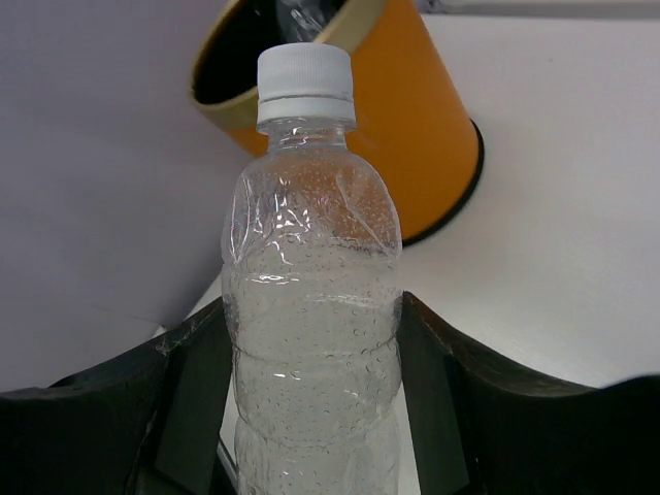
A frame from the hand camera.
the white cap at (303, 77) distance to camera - 0.117 metres
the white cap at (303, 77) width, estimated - 0.029 metres
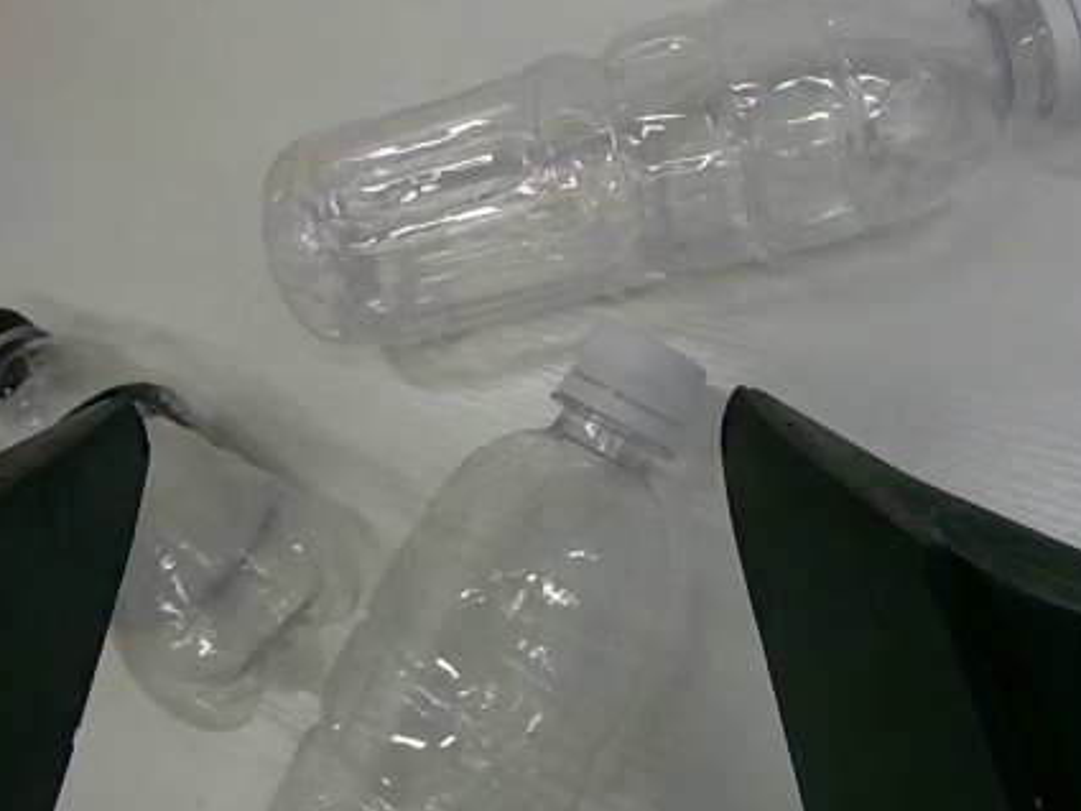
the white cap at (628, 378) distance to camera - 0.229 metres
